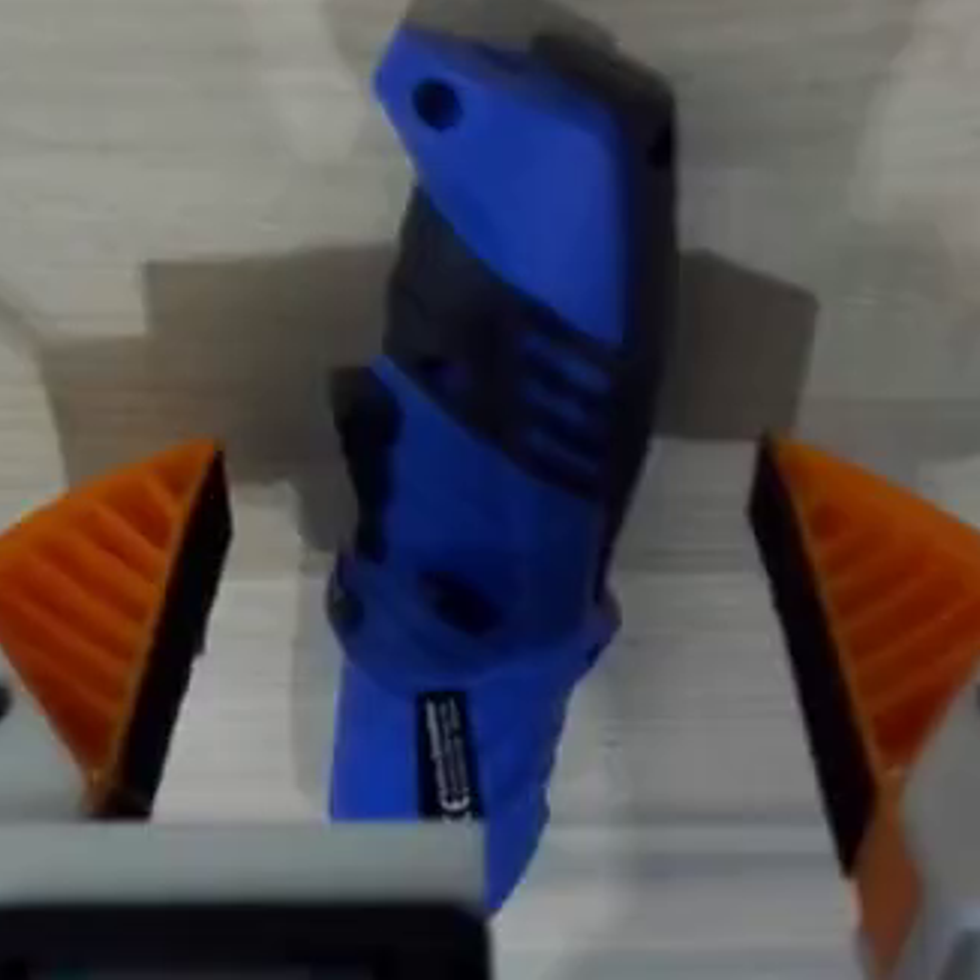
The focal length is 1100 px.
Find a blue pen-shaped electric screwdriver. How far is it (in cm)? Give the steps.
Location: (494, 413)
Edge pixels: (339, 432), (637, 471)
Span in the image = sqrt((637 - 339)^2 + (471 - 432)^2) = 301 px
Actual span: about 5.0 cm
Depth = focal length * actual span / span in the image = 1100 * 5.0 / 301 = 18.3 cm
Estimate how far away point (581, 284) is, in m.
0.16
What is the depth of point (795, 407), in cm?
21.8
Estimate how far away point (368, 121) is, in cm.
18.2
